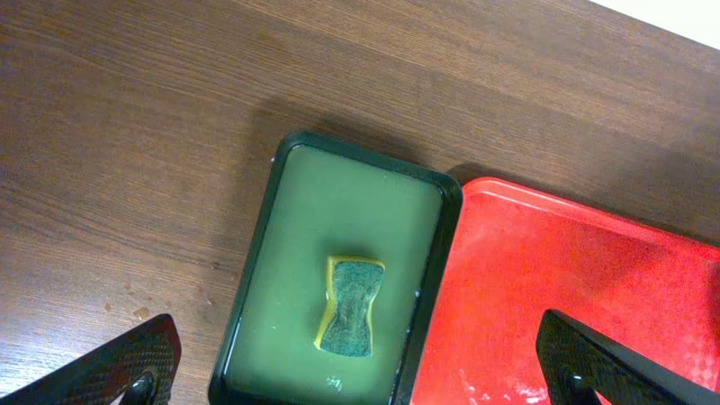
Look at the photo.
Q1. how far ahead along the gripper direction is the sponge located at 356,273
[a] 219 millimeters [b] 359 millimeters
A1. a

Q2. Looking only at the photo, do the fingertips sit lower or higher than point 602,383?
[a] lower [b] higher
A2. b

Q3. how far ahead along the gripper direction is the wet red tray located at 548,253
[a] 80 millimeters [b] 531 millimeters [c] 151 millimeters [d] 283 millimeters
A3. d

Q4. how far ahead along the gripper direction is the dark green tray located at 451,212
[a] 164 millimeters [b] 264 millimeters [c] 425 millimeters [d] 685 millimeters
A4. b

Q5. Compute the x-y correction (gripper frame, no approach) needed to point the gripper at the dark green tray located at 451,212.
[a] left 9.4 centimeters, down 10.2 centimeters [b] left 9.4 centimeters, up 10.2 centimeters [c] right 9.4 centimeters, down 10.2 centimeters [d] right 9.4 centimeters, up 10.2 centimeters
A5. c

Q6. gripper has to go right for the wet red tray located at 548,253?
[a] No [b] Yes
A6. b

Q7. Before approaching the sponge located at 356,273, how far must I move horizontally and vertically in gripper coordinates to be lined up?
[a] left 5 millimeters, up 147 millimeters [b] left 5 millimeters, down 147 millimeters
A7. b

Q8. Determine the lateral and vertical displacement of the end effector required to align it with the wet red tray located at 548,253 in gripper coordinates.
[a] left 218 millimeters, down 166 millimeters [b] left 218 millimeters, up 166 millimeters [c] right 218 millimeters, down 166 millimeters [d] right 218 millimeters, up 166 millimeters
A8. c

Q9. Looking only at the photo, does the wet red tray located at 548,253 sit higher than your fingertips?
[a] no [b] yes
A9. b

